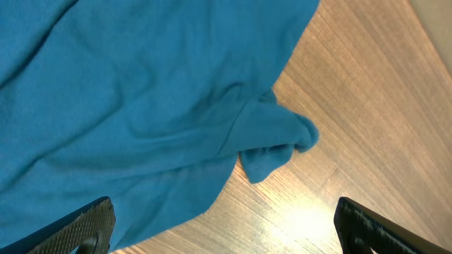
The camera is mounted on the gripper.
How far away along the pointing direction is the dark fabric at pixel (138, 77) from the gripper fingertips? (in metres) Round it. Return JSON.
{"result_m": 0.13}
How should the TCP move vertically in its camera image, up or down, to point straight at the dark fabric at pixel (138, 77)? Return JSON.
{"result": "up"}
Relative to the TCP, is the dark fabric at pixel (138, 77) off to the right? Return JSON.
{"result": false}
